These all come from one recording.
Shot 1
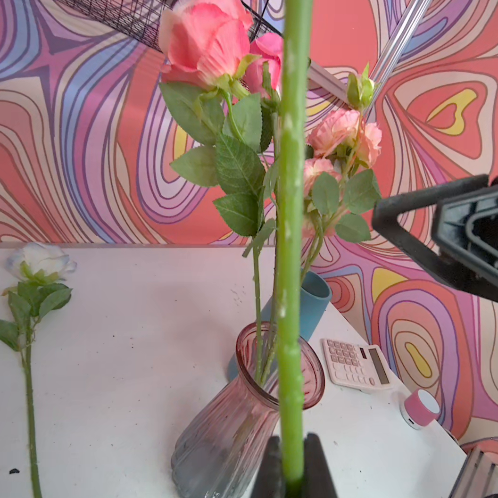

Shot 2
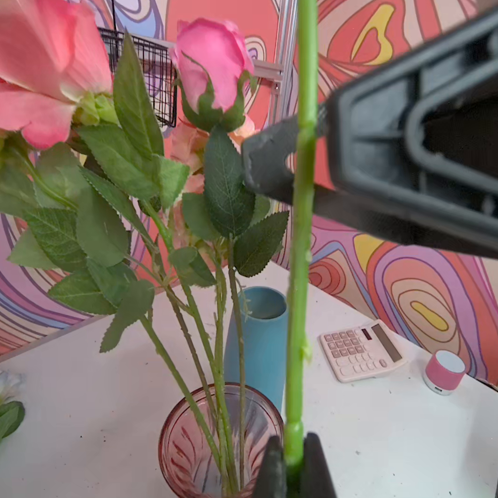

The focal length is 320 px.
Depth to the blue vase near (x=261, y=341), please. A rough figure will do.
Its depth is about 381 mm.

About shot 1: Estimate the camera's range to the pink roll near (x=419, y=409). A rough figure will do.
663 mm from the camera.

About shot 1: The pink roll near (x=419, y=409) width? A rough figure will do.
That'd be about 76 mm.

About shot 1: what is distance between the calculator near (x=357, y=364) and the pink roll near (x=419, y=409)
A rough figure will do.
Somewhere around 149 mm.

